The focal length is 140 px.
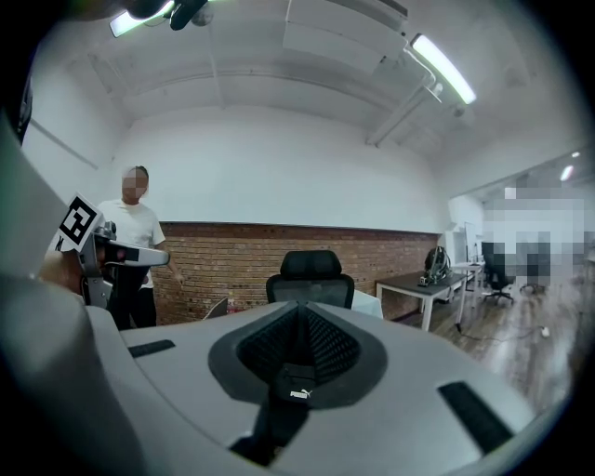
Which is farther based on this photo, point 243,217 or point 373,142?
point 373,142

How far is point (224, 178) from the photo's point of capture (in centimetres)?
122.9

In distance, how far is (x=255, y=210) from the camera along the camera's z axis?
1.269m

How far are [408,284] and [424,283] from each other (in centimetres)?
16.9

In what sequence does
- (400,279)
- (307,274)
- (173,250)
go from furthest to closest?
1. (400,279)
2. (173,250)
3. (307,274)

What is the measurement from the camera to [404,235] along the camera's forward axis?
70.43 inches

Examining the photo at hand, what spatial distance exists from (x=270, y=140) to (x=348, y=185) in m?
1.016

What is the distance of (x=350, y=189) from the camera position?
59.79 inches

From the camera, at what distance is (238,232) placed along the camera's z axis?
1.338 meters

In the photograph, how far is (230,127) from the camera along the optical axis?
4.227 feet

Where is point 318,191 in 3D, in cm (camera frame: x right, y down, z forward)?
(19.8, -45.0, 142.8)

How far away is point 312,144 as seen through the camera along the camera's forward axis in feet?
4.882

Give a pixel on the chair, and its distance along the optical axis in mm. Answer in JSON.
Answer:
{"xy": [309, 271], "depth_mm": 774}

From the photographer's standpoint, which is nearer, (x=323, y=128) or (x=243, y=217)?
(x=243, y=217)

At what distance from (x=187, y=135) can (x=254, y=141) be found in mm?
840

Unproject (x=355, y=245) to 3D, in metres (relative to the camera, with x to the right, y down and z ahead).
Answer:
(0.662, 0.129, 1.589)

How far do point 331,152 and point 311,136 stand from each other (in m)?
0.310

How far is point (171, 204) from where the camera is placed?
1087mm
